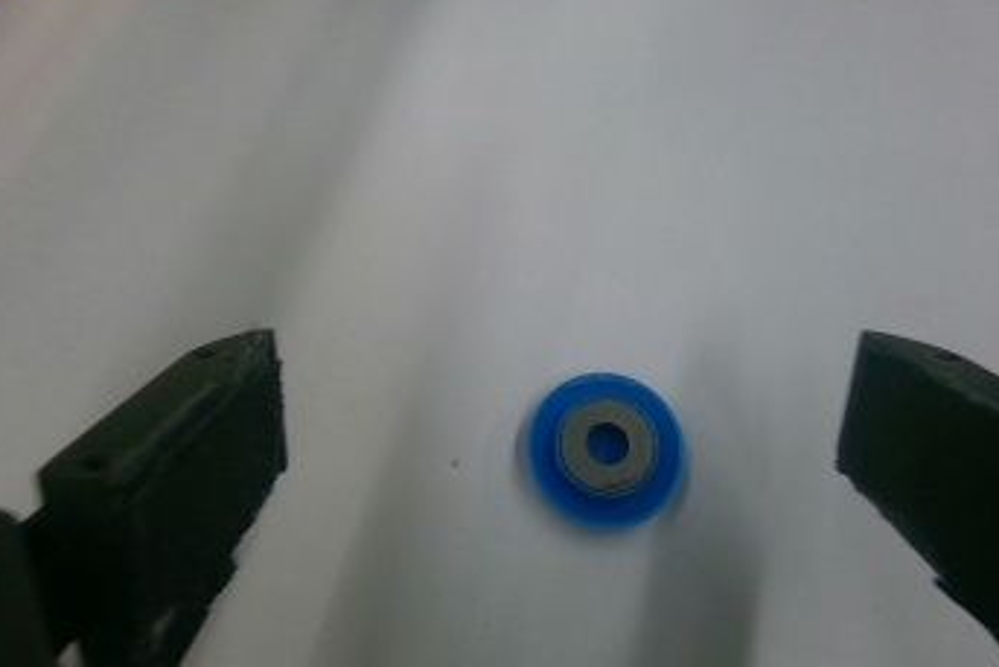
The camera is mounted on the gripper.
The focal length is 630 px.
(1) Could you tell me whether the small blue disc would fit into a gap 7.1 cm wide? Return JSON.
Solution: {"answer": true}
